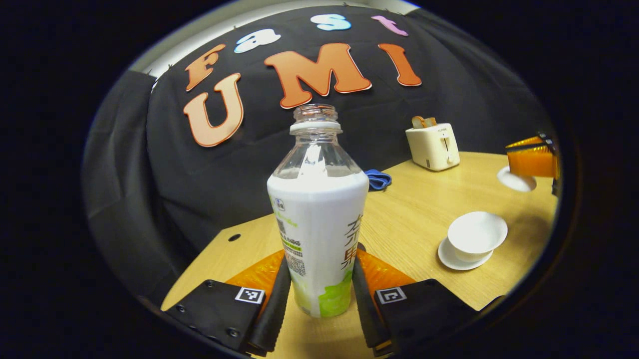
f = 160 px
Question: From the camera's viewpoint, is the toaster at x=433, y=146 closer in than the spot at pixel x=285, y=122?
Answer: Yes

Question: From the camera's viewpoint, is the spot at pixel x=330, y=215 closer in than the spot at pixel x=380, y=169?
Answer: Yes

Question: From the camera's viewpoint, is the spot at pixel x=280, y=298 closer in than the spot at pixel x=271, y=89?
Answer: Yes

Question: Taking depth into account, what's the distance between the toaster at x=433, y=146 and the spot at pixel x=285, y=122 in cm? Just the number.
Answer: 51.1

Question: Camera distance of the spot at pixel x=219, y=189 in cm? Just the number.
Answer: 55.5

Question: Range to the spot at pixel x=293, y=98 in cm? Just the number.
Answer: 48.4

